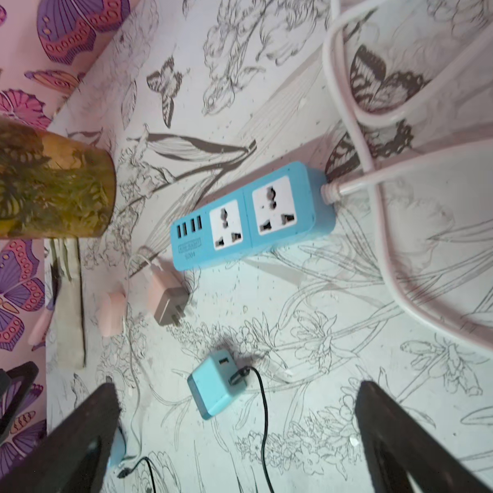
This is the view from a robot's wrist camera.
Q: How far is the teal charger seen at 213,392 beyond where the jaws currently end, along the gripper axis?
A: Still 0.103 meters.
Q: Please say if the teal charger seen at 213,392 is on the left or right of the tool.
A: My answer: left.
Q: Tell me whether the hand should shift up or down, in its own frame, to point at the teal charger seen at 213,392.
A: Move down.
